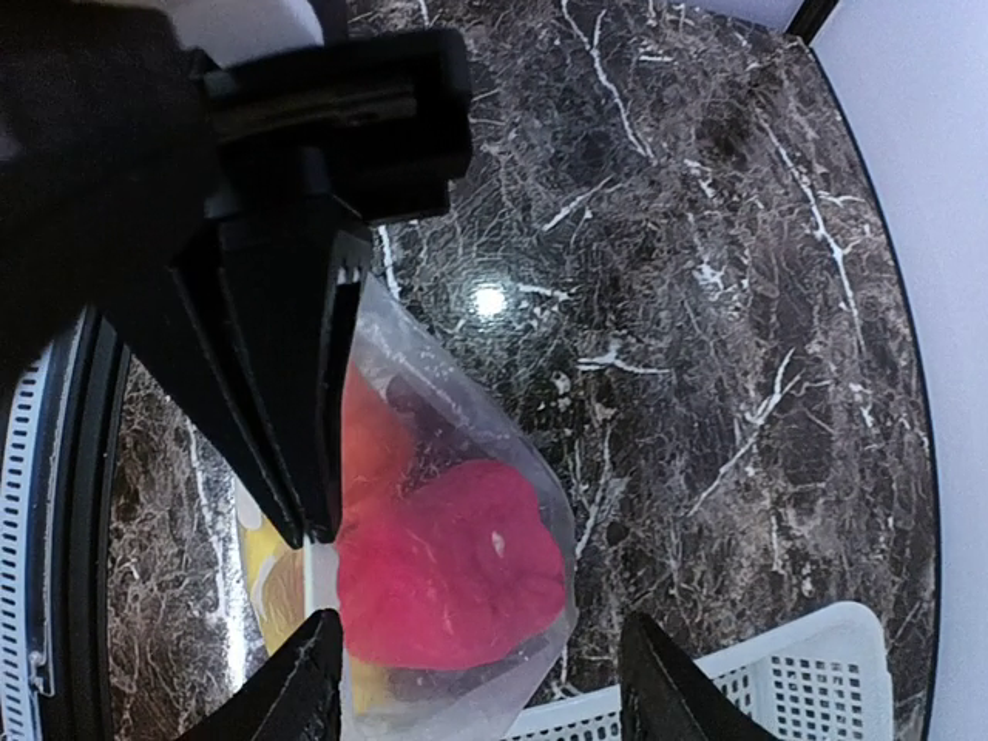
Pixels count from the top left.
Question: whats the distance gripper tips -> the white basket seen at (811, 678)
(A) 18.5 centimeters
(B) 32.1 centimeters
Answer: B

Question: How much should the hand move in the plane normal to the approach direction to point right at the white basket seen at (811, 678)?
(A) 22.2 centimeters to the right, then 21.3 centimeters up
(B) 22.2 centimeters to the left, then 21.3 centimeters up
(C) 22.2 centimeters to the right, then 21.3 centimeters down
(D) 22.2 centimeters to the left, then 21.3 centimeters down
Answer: C

